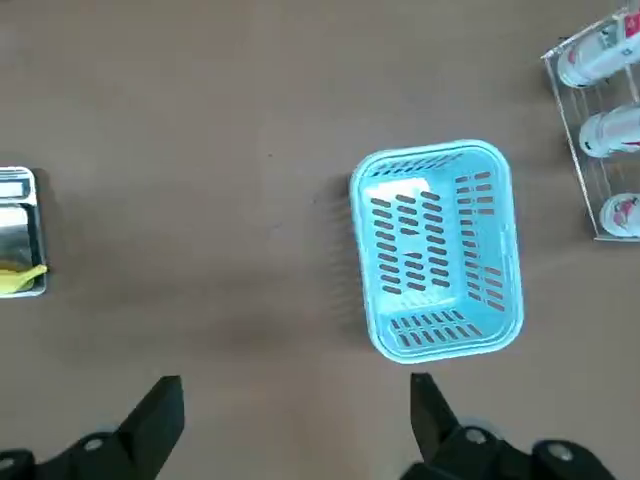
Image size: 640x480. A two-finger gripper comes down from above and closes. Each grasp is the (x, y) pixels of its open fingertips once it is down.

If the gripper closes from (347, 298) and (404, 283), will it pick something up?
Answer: Yes

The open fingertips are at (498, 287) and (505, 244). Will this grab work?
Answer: No

